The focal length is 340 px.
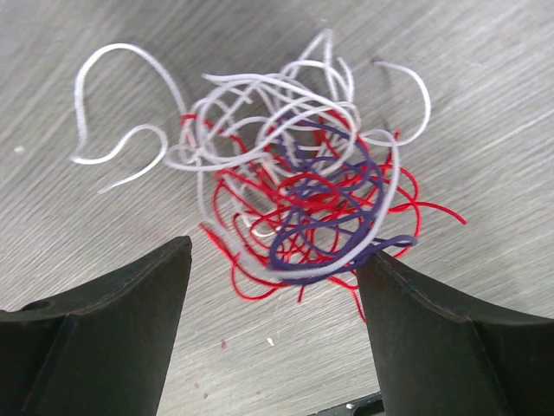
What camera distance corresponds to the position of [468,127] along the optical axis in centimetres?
15.9

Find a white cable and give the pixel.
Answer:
(80,97)

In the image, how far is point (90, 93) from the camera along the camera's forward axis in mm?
159

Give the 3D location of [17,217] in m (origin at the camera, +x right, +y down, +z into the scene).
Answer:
(-0.155, 0.006, 0.199)

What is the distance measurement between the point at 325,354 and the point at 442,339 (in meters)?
0.19

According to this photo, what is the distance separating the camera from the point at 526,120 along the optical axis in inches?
6.13

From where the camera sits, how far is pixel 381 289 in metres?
0.12

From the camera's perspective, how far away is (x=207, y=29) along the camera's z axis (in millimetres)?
143

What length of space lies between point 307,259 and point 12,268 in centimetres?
19.3

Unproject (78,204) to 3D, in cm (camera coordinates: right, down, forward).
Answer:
(-11.4, -0.2, 19.2)

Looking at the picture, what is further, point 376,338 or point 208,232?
point 208,232

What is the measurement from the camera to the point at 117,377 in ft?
0.27

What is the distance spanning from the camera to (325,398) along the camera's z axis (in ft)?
0.91

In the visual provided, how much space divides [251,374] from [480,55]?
0.840 ft

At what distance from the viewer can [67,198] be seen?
19.1 centimetres

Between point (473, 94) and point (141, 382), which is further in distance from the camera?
point (473, 94)

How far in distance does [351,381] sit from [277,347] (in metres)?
0.07

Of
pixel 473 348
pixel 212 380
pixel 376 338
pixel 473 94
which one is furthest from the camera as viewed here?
pixel 212 380

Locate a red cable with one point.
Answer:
[234, 208]

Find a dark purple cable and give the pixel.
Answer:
[331, 223]
